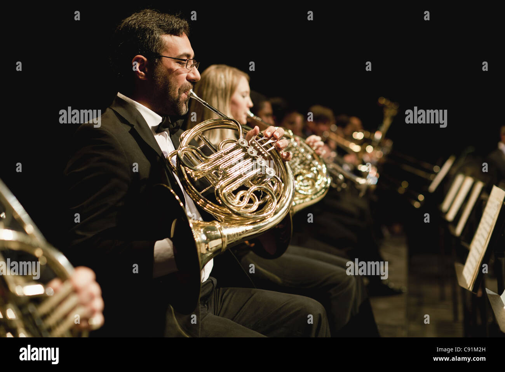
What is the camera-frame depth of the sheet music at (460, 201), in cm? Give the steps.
Opposite edges: (471, 177), (447, 221)
Physical span across the line of sight ≈ 36.0 cm
Apparent span = sqrt((471 - 447)^2 + (221 - 177)^2) = 50 px
Focal length ≈ 420 px
Depth = focal length * physical span / apparent span = 420 * 36.0 / 50 = 302.4 cm
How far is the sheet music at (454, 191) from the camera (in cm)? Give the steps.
Opposite edges: (461, 173), (442, 211)
Physical span across the line of sight ≈ 35.6 cm
Apparent span = sqrt((461 - 442)^2 + (211 - 173)^2) = 42 px
Depth = focal length * physical span / apparent span = 420 * 35.6 / 42 = 356.0 cm
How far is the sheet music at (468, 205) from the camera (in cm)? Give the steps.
Opposite edges: (480, 181), (455, 236)
Physical span across the line of sight ≈ 37.7 cm
Apparent span = sqrt((480 - 455)^2 + (236 - 181)^2) = 60 px
Depth = focal length * physical span / apparent span = 420 * 37.7 / 60 = 263.9 cm
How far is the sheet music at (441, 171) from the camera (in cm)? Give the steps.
Opposite edges: (454, 155), (429, 191)
Physical span across the line of sight ≈ 41.5 cm
Apparent span = sqrt((454 - 429)^2 + (191 - 155)^2) = 44 px
Depth = focal length * physical span / apparent span = 420 * 41.5 / 44 = 396.1 cm
